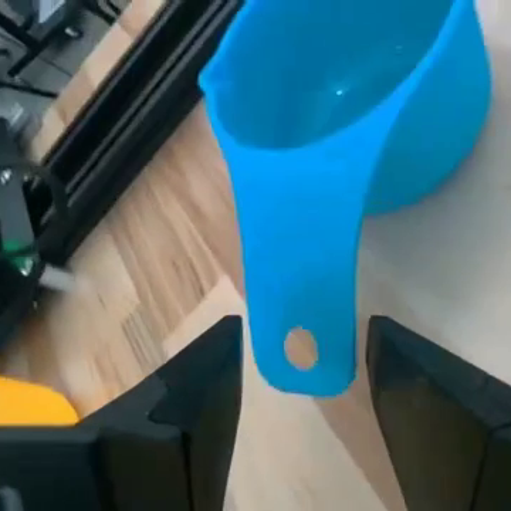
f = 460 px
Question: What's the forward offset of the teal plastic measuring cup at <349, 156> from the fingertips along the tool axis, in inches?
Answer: 0.6 inches

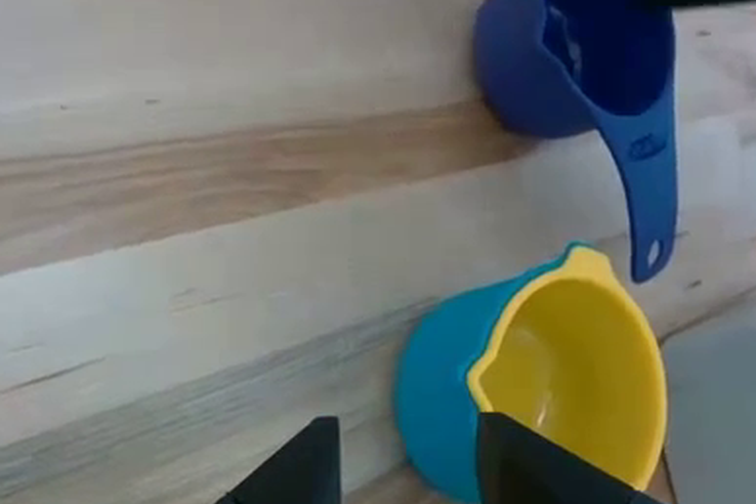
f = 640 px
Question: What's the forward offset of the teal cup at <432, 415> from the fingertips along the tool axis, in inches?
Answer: 3.4 inches

